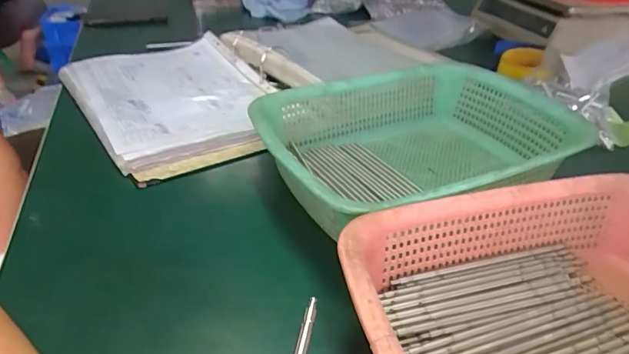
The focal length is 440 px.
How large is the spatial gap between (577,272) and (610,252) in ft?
0.157

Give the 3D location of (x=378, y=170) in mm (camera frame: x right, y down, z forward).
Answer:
(70, -7, 479)

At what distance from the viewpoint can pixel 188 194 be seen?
44.0 centimetres

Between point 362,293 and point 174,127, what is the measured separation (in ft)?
1.087

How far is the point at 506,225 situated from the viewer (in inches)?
13.59

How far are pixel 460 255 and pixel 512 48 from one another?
0.486 m

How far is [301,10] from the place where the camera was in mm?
1028

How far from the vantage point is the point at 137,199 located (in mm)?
424

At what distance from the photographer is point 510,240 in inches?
13.86

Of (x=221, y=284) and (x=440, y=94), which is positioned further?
(x=440, y=94)

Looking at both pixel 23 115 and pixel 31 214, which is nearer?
pixel 31 214

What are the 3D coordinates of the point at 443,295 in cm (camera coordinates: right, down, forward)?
(9.4, 8.6, 32.1)

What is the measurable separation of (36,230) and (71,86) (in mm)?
250

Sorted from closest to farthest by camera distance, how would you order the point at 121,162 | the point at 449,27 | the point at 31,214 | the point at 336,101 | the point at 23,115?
the point at 31,214, the point at 121,162, the point at 336,101, the point at 449,27, the point at 23,115

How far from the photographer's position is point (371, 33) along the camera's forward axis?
919 millimetres

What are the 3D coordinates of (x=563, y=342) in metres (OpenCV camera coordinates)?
(0.167, 0.111, 0.295)

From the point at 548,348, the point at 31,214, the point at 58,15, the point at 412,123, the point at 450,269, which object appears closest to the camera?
the point at 548,348

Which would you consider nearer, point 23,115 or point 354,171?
point 354,171

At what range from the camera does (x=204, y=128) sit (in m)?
0.505

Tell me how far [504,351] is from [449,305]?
45mm

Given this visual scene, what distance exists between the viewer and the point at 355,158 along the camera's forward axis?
1.562ft

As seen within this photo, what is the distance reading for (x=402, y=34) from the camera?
85.4 cm

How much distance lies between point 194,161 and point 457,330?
0.309 meters
